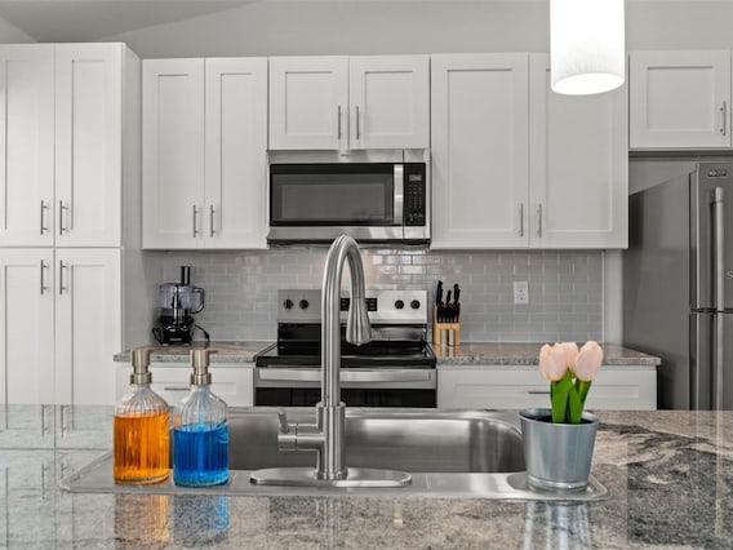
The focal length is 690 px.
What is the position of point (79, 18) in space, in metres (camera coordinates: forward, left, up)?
(3.54, 1.49, 1.33)

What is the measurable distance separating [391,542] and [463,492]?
0.23 meters

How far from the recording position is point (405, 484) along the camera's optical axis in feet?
3.58

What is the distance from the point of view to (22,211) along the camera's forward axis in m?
3.24

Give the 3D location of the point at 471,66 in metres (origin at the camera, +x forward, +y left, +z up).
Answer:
(3.35, -0.51, 1.01)

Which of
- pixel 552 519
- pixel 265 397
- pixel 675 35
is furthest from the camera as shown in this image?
pixel 675 35

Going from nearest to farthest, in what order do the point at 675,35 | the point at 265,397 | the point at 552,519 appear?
the point at 552,519
the point at 265,397
the point at 675,35

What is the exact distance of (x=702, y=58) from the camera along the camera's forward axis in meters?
3.31

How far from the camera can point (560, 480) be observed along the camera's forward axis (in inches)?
41.1

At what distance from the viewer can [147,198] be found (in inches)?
135

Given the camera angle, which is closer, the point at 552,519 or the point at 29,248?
the point at 552,519

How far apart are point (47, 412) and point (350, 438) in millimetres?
750

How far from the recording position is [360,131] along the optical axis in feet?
11.1

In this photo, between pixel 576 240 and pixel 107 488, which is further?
pixel 576 240

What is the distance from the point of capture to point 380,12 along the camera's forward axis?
3.76 metres

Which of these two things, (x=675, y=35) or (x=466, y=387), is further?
(x=675, y=35)

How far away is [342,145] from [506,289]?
1.18m

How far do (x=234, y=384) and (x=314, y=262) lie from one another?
36.4 inches

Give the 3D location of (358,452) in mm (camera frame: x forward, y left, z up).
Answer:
(1572, 19, -406)

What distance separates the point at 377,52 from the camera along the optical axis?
12.4ft

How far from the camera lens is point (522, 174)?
3343 millimetres

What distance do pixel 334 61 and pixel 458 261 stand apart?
4.01ft

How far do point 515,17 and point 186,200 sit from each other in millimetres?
2021
